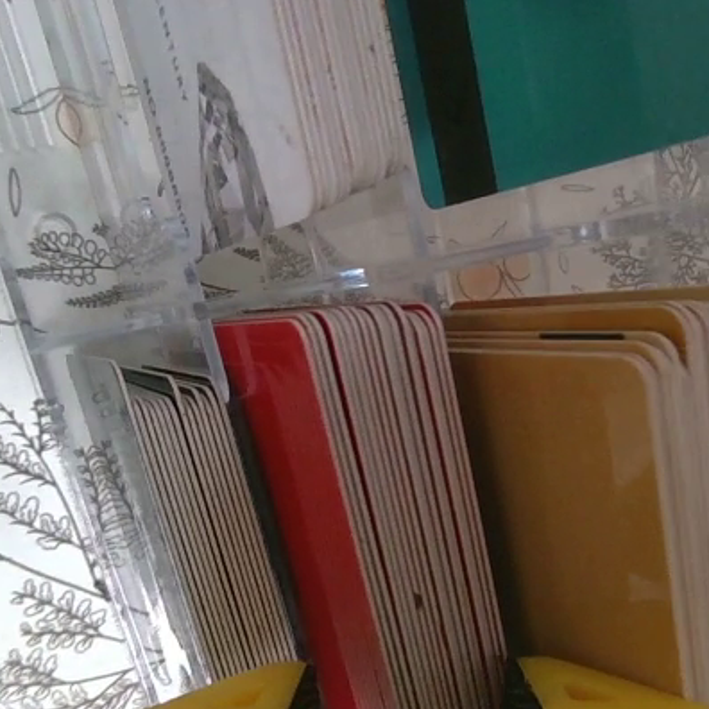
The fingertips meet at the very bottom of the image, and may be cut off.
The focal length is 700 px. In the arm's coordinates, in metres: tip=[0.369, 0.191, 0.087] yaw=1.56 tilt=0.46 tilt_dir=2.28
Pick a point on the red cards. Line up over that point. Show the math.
Red cards: at (328, 534)
Spot straight below the gripper: (413, 692)
Error right in the picture ≈ -0.011 m
Error up in the picture ≈ 0.024 m
Picture right, in the arm's axes = (cos(yaw), sin(yaw)) = (cos(1.56), sin(1.56)) = (0.011, 1.000)
Picture up, in the arm's axes = (-sin(yaw), cos(yaw)) = (-1.000, 0.011)
Move = error right × picture right + error up × picture up = -0.011 × (0.011, 1.000) + 0.024 × (-1.000, 0.011) = (-0.024, -0.011) m
Target = tip + move = (0.369, 0.191) + (-0.024, -0.011) = (0.345, 0.180) m
Length of the move = √((-0.024)² + (-0.011)²) = 0.026 m
Lined up before the move (within 0.02 m)? 0.026 ≥ 0.02, so no
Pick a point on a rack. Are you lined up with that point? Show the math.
Rack: at (95, 212)
Spot straight below the gripper: (413, 692)
Error right in the picture ≈ -0.038 m
Error up in the picture ≈ 0.073 m
Picture right, in the arm's axes = (cos(yaw), sin(yaw)) = (cos(1.56), sin(1.56)) = (0.011, 1.000)
Picture up, in the arm's axes = (-sin(yaw), cos(yaw)) = (-1.000, 0.011)
Move = error right × picture right + error up × picture up = -0.038 × (0.011, 1.000) + 0.073 × (-1.000, 0.011) = (-0.073, -0.037) m
Target = tip + move = (0.369, 0.191) + (-0.073, -0.037) = (0.296, 0.154) m
Length of the move = √((-0.073)² + (-0.037)²) = 0.082 m
Lined up (within 0.02 m)? 0.082 ≥ 0.02, so no
